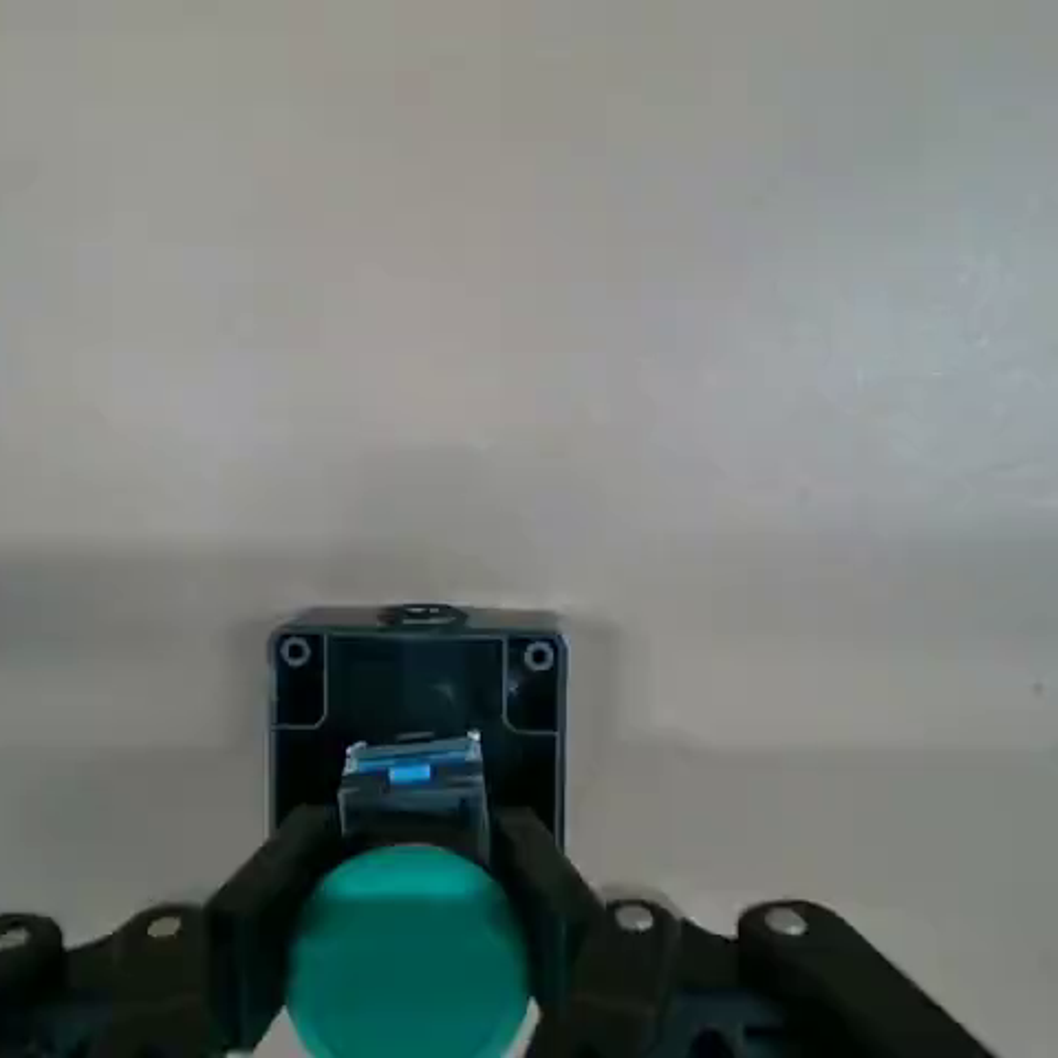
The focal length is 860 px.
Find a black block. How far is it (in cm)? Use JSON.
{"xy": [422, 682], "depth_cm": 20.5}
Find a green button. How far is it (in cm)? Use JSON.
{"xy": [408, 955], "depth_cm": 13.4}
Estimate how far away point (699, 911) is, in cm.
23.6
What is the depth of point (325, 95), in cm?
23.2
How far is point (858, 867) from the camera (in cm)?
23.2
